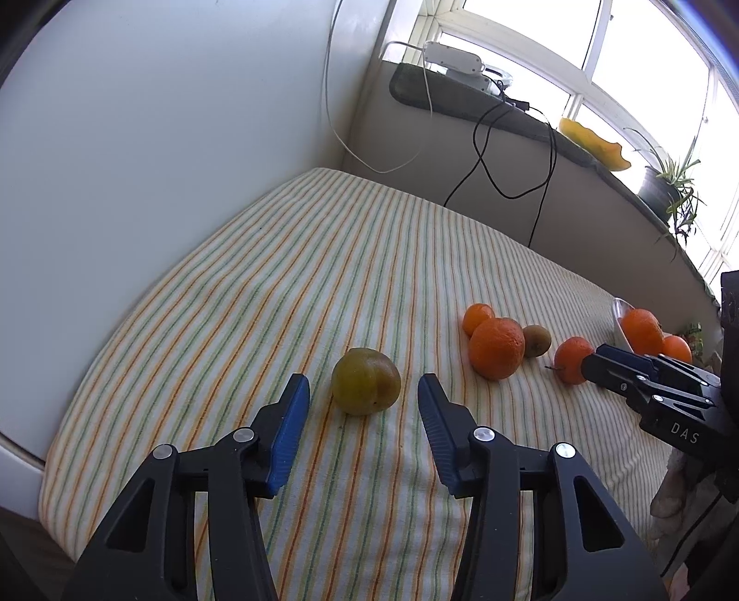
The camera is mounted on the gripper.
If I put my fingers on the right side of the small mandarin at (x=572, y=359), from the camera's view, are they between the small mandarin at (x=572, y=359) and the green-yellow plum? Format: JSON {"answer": "no"}
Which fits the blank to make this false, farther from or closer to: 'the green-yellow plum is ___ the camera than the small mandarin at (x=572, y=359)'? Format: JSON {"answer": "farther from"}
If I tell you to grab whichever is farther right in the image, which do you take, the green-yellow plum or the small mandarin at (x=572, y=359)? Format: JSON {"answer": "the small mandarin"}
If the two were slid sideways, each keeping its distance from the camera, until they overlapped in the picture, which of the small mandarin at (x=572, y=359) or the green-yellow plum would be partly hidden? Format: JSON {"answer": "the small mandarin"}
